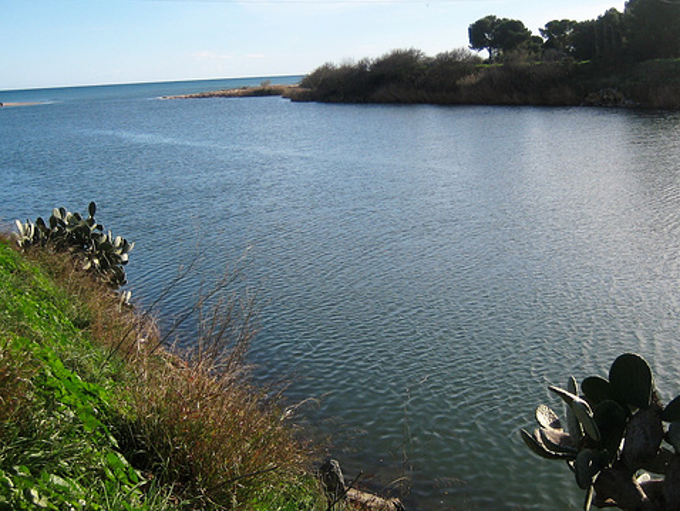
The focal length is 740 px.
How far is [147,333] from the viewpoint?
31.1 ft

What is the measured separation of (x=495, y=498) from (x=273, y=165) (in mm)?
27069

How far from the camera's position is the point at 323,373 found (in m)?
11.0

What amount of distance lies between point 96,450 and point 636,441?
122 inches

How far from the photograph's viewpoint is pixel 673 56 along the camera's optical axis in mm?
57563

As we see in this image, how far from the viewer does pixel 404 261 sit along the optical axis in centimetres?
1673

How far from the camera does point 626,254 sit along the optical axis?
16.3 m

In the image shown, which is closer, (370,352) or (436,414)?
(436,414)

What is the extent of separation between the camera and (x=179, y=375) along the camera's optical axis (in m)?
6.54

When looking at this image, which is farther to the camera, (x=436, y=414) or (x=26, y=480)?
(x=436, y=414)

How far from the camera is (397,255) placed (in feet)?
56.6

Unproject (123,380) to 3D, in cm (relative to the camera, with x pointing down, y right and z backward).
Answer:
(116, -200, -688)

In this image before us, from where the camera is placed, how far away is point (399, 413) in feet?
31.8

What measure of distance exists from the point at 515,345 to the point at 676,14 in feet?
176

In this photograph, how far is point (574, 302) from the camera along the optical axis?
44.0ft

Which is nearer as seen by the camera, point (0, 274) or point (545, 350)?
point (0, 274)

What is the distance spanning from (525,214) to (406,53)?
6134cm

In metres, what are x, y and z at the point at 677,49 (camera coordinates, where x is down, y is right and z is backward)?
(-15.84, 25.96, -56.45)

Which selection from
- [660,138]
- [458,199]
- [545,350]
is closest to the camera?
[545,350]

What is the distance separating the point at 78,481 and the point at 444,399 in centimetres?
657

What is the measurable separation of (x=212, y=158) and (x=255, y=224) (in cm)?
1654

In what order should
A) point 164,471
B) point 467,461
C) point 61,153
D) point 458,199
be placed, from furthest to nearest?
point 61,153, point 458,199, point 467,461, point 164,471

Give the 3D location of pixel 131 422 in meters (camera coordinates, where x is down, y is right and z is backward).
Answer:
(1.22, -1.52, -5.43)
